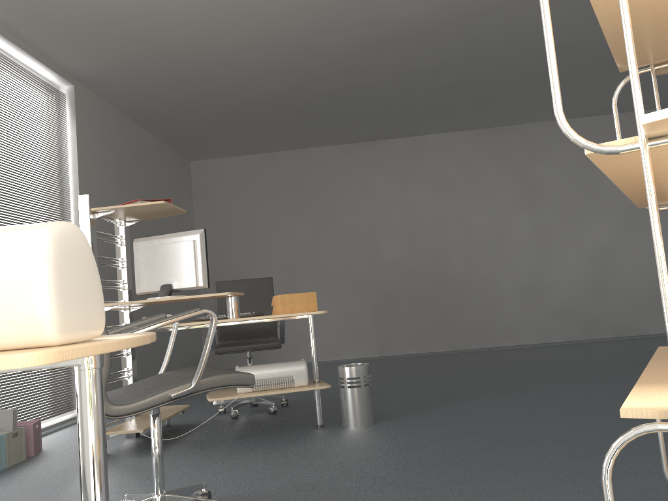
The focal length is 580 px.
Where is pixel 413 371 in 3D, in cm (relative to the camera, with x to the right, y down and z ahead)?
(84, 127, 608)

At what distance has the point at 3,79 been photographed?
432cm

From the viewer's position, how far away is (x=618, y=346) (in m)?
6.76

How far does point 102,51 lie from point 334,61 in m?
2.00

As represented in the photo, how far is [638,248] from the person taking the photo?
25.0ft

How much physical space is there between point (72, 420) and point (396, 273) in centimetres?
449

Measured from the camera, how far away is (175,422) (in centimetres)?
431

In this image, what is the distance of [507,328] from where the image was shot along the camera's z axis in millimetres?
7667

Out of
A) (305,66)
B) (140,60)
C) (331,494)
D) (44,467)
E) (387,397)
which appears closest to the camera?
(331,494)

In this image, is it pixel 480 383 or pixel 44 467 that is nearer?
pixel 44 467

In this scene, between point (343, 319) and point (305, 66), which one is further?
point (343, 319)

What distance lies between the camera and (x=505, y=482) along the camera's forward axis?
2.29m

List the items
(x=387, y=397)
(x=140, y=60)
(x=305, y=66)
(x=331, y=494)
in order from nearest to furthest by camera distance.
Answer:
(x=331, y=494)
(x=387, y=397)
(x=140, y=60)
(x=305, y=66)

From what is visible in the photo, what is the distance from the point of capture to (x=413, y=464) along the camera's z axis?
2.66m

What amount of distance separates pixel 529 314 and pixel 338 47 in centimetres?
449

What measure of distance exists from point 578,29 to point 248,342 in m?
3.94

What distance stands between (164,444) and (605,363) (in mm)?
4010

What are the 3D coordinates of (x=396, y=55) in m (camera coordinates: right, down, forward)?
(0.57, -1.79, 5.33)

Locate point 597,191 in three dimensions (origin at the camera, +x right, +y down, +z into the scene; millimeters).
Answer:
(3512, -788, 7718)

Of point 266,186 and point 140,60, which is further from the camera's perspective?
point 266,186

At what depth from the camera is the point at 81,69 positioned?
5.03 m

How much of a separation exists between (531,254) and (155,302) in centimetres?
561

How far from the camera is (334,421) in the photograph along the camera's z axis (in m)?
3.82
